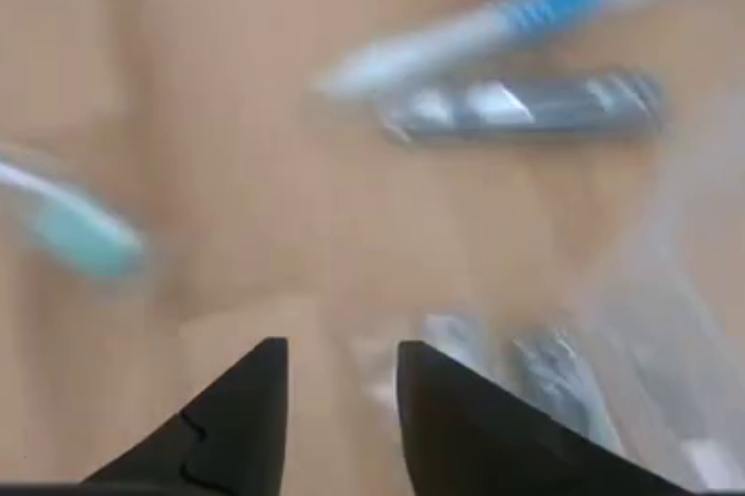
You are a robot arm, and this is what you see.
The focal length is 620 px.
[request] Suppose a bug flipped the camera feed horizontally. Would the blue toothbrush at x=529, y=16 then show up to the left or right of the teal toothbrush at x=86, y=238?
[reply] Left.
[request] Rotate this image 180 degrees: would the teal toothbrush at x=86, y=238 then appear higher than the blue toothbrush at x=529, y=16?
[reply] Yes.
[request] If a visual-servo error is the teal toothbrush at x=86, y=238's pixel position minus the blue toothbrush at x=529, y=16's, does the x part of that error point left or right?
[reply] Left.
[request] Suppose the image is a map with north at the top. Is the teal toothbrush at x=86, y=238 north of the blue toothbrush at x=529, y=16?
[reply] No.
